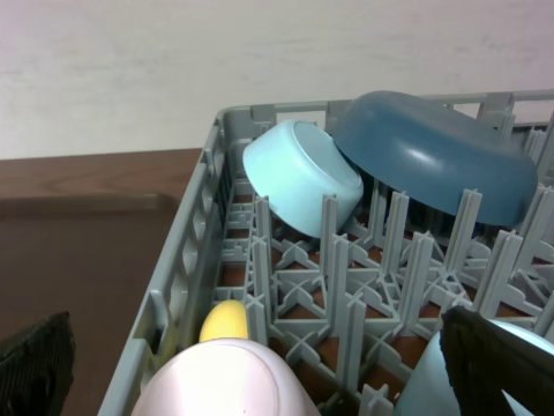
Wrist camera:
**Quick one: depth of pixel (316, 280)?**
I'd say 0.322 m.

**From the camera, how far is pixel (298, 314)?**
Roughly 0.298 m.

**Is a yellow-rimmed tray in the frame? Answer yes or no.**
No

**Find the pink cup. Give the pixel, then the depth in m.**
(232, 381), 0.109 m

